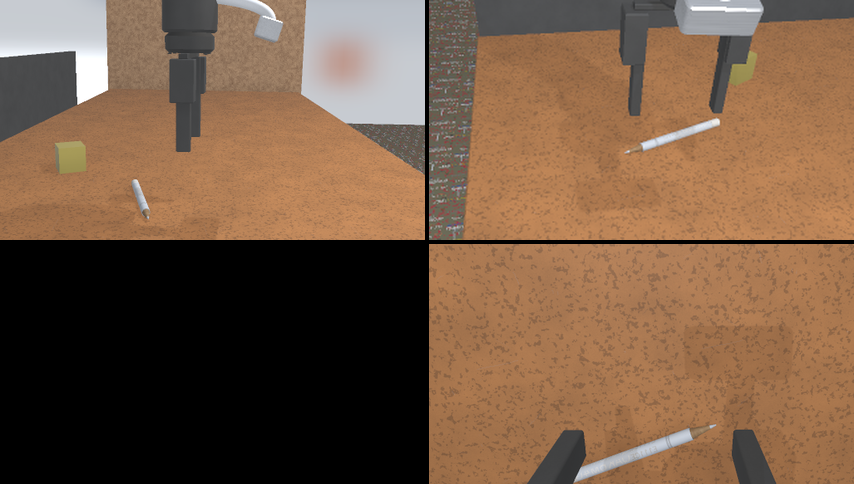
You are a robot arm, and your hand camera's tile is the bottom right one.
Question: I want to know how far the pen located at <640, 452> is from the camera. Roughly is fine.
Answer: about 26 cm

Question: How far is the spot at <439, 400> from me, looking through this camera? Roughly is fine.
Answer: about 27 cm

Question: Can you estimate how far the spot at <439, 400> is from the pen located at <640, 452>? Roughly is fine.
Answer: about 17 cm

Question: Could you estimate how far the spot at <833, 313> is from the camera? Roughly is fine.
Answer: about 21 cm

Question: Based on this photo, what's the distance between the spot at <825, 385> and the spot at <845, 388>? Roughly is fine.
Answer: about 2 cm

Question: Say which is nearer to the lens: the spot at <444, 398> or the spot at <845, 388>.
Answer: the spot at <845, 388>

